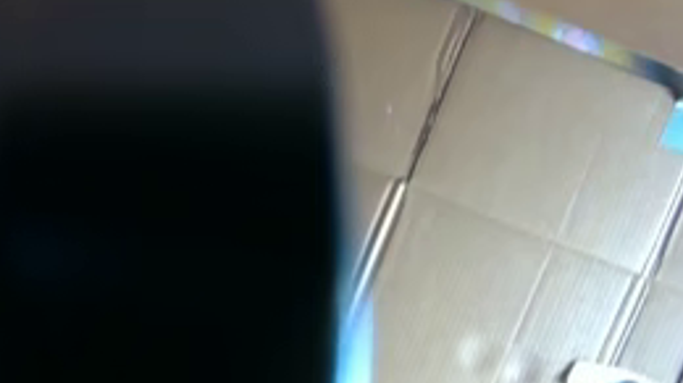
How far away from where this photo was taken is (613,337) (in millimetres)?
1101

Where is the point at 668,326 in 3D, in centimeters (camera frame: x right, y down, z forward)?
(37.2, 15.9, 111.2)

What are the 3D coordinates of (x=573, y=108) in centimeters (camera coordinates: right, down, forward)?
(25.8, -9.6, 106.9)

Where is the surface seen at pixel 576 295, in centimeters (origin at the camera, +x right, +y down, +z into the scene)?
(26.6, 12.2, 108.9)

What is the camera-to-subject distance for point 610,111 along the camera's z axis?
1.078m

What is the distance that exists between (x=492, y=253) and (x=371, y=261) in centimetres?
14.1

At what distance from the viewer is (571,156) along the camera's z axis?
3.522 feet

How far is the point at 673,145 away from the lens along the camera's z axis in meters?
1.095

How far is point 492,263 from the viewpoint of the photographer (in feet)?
3.501

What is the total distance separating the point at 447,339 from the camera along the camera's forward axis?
3.495ft

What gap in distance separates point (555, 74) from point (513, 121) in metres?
0.072

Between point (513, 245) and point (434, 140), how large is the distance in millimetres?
155

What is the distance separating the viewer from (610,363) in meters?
1.103

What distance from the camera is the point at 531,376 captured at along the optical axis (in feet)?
3.567

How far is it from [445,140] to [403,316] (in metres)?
0.213

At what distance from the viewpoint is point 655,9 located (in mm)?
879

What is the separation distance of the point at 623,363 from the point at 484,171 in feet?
0.931

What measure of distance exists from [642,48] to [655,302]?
0.305m
